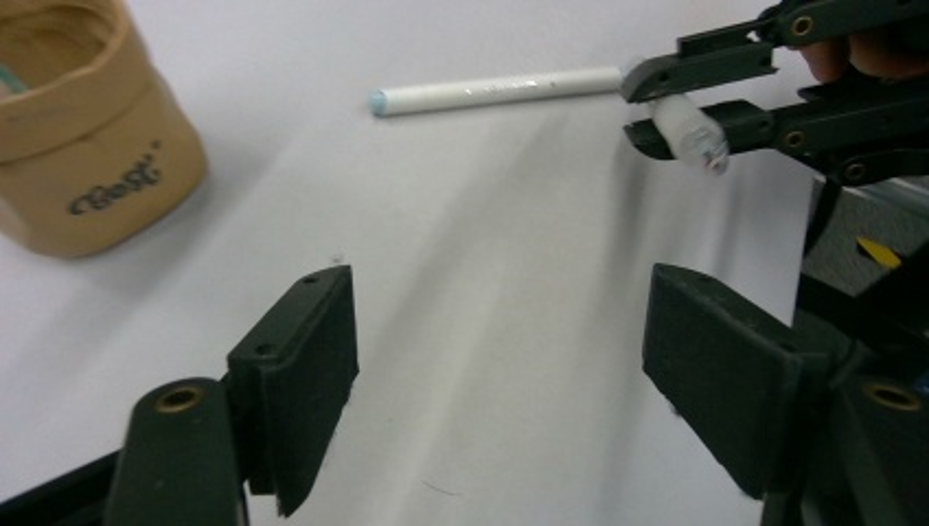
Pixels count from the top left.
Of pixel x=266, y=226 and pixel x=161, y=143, pixel x=161, y=143 is higher.
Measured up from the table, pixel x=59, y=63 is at 4.3 centimetres.
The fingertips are 9.1 centimetres off the table.
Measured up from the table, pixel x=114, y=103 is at 6.4 centimetres.
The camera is 19.4 centimetres above the table.
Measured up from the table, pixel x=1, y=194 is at 4.6 centimetres.
